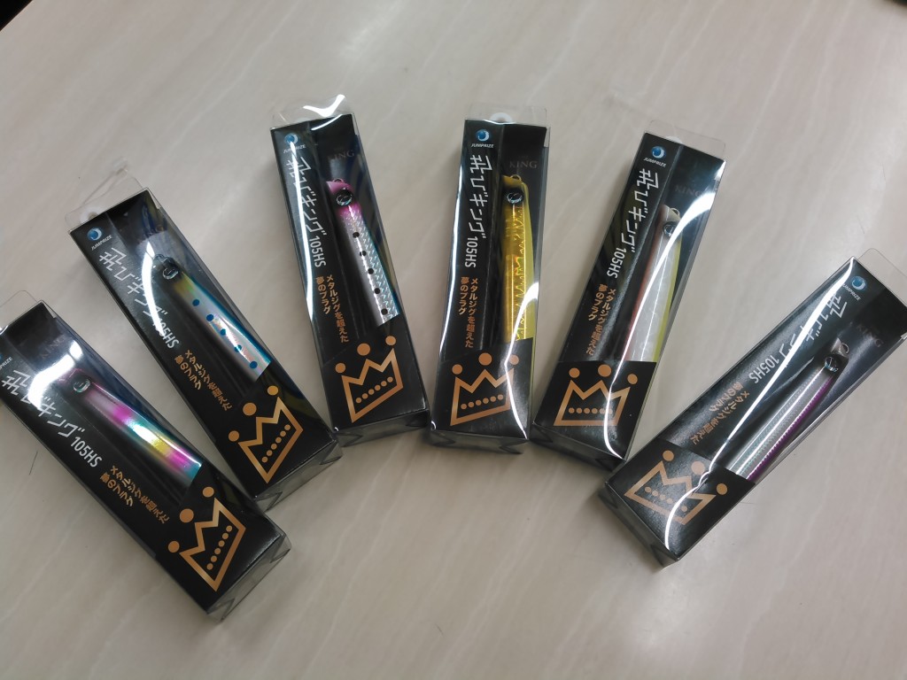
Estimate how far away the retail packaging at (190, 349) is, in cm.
37.8
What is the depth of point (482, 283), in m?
0.377
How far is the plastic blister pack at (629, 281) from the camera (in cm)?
38.7
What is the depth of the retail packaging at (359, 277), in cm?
39.1
